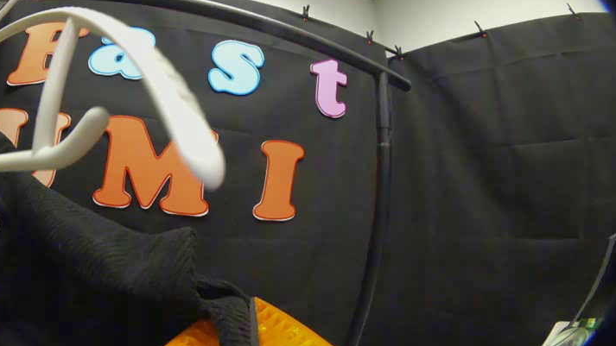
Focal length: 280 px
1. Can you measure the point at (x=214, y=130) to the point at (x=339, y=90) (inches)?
23.6 in
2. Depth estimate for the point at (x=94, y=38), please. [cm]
65.8 cm
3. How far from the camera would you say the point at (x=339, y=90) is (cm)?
117.0 cm
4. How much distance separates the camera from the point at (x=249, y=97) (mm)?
951 mm
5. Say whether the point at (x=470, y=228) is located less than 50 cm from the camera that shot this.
no
